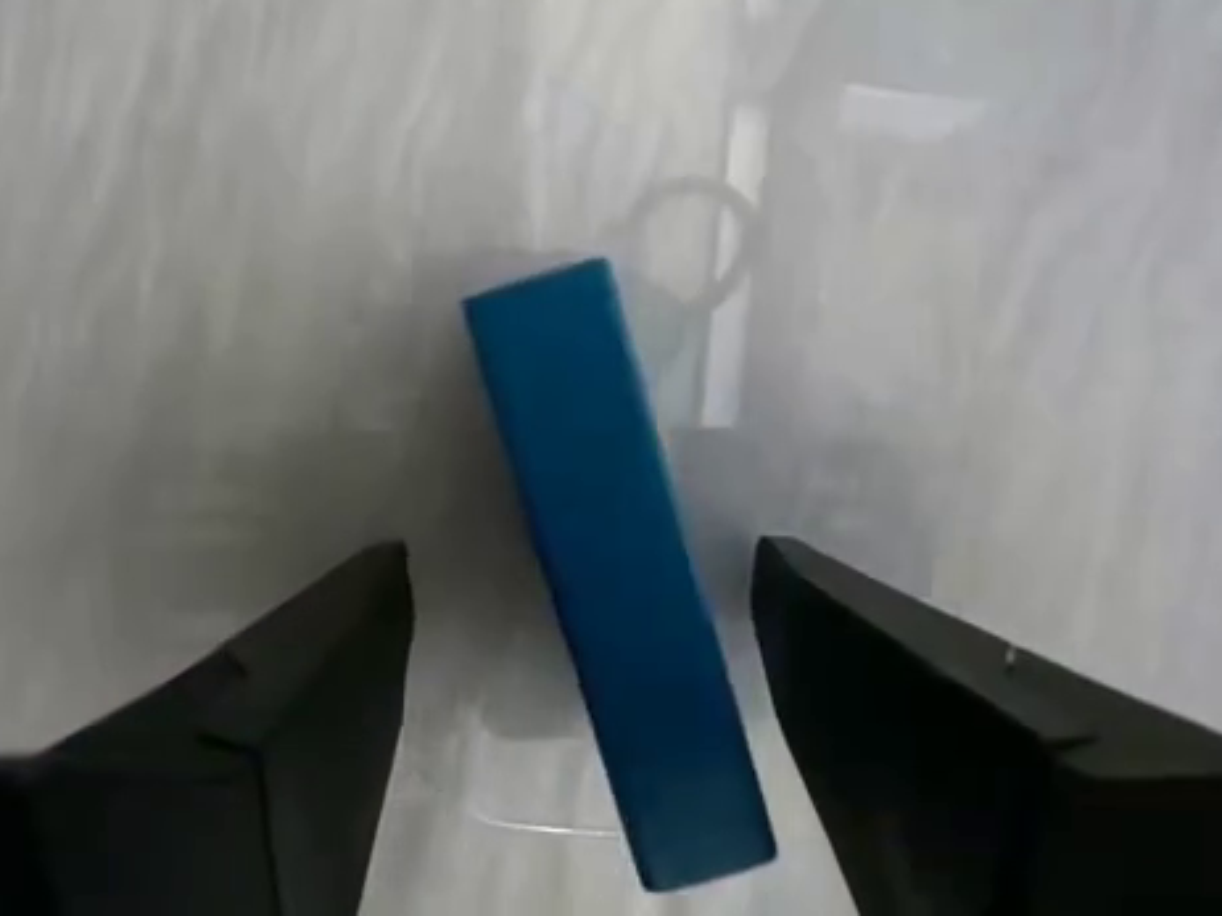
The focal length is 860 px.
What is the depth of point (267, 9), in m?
0.108
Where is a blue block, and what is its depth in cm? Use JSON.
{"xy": [608, 560], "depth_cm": 8.9}
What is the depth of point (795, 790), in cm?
12.4
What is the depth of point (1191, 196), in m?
0.113
